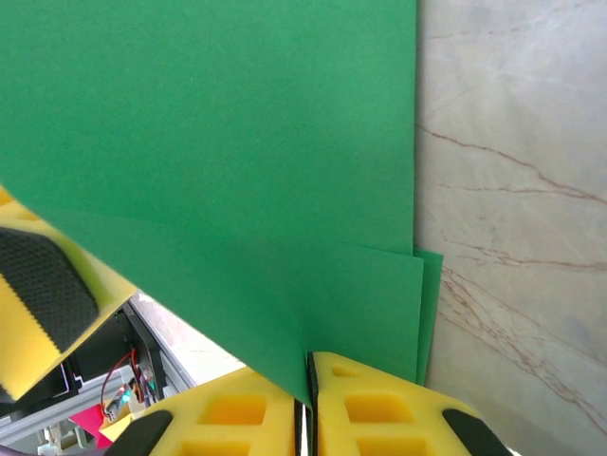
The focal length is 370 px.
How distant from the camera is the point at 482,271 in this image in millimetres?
72

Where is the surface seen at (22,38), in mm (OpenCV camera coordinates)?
(-43, -30, 58)

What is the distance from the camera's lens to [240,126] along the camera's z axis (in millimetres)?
72

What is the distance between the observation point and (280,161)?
2.93 inches

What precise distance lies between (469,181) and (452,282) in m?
0.022

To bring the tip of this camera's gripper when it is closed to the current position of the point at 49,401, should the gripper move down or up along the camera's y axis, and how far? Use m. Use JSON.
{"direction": "down", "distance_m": 0.135}

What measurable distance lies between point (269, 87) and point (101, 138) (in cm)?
3.2

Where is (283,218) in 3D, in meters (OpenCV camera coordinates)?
(-0.003, -0.002, 0.077)

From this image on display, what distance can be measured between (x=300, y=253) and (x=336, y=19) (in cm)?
4.6

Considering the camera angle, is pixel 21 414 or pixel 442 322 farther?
pixel 21 414

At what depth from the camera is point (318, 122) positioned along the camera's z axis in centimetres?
7.3

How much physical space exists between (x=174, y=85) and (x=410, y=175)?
0.159 ft

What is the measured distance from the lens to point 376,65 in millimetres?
70

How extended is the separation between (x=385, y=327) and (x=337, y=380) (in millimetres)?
17

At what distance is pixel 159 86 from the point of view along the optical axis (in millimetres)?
66

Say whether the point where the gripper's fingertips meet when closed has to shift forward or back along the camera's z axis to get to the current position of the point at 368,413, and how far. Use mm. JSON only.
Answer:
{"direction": "back", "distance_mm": 21}

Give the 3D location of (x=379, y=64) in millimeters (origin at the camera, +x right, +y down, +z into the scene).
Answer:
(15, -31, 70)

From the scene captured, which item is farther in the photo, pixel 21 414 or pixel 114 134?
pixel 21 414

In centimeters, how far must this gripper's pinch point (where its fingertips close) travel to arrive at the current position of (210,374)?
16.9

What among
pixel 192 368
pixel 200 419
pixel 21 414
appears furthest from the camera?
pixel 21 414

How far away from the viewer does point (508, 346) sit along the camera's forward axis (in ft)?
0.233

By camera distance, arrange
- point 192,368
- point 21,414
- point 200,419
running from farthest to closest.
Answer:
point 21,414, point 192,368, point 200,419

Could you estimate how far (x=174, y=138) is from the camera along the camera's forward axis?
68 mm

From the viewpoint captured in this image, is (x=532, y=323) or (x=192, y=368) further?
(x=192, y=368)

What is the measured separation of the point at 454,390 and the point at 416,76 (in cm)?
6.9

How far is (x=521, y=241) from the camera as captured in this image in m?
0.065

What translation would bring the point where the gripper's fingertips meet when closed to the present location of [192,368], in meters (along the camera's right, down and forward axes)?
(-0.080, 0.067, 0.181)
